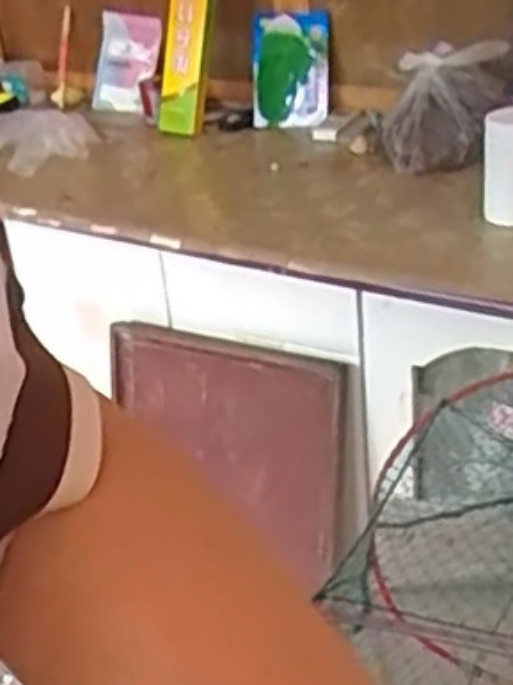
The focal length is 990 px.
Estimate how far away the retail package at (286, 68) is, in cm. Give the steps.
Edge pixels: (290, 12), (290, 127)
Physical size ≈ 18.4 cm
Apparent size = 127 - 12 = 115 px
Distance from the camera = focal length · physical size / apparent size = 990 · 18.4 / 115 = 158.4 cm
